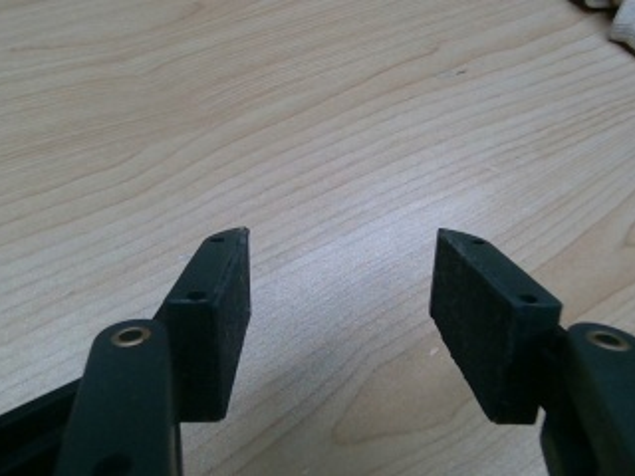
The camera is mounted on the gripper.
Operator: Is the spot at (352, 421) at less than 2 inches from the camera?
Robot: no
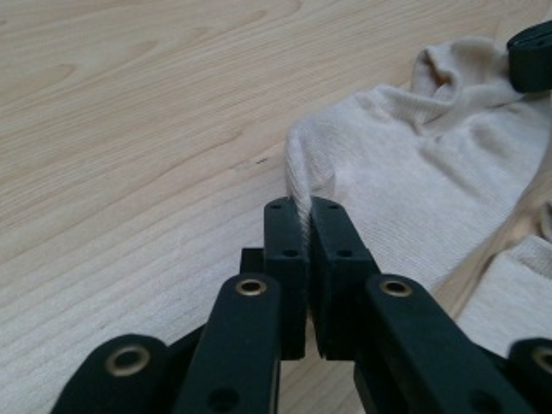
Operator: Is the spot at (257, 330) at less than 1 inch from the camera?
Robot: no
